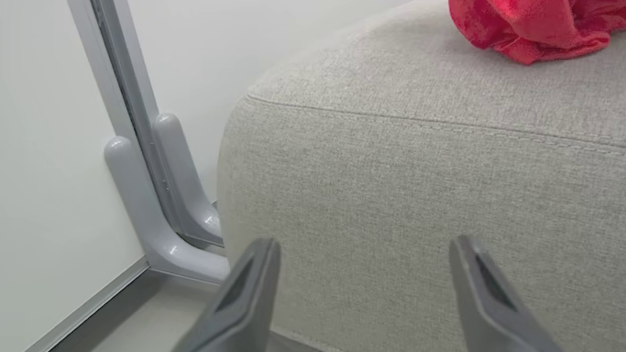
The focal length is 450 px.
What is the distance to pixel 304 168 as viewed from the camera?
32.6 cm

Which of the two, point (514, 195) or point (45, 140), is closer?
point (514, 195)

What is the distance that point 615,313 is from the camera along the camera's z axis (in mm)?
221

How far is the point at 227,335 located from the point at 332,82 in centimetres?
27.8

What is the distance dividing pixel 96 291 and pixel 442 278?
45.8cm

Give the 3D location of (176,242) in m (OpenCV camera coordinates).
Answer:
(-0.185, 0.093, 0.642)

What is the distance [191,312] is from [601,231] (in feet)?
1.80

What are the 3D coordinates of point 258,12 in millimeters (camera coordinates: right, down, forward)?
(-85, -263, 764)

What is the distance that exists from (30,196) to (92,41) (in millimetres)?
179

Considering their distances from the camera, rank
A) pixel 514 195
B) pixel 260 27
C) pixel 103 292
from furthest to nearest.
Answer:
pixel 260 27 > pixel 103 292 > pixel 514 195

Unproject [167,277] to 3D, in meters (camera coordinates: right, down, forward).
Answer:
(-0.220, 0.156, 0.707)

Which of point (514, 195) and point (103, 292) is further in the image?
point (103, 292)

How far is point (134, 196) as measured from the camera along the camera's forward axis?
23.51 inches

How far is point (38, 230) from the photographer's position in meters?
0.50

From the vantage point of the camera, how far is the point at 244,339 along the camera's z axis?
0.08 meters

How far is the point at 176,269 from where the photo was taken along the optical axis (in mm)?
622

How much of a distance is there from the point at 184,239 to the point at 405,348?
1.453 ft

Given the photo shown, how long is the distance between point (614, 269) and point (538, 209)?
0.05 meters

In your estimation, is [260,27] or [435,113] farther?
[260,27]

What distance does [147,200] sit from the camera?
61.6cm

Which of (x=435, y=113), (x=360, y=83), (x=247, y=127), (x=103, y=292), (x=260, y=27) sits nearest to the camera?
(x=435, y=113)

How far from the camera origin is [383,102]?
30.4 cm

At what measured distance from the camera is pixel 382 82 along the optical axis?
0.32 m
